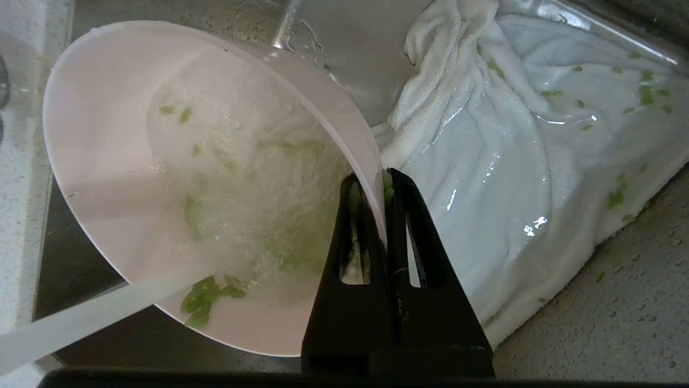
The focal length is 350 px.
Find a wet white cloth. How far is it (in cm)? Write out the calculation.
Location: (511, 161)
Endpoints: (411, 26), (613, 233)
Apparent size = √((613 - 411)² + (233 - 26)²) = 289 px
True size ≈ 25.1 cm
Distance from the camera = focal length × true size / apparent size = 350 × 25.1 / 289 = 30.4 cm
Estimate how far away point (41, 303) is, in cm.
31.5
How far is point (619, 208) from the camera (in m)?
0.28
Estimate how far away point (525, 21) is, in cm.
28.9
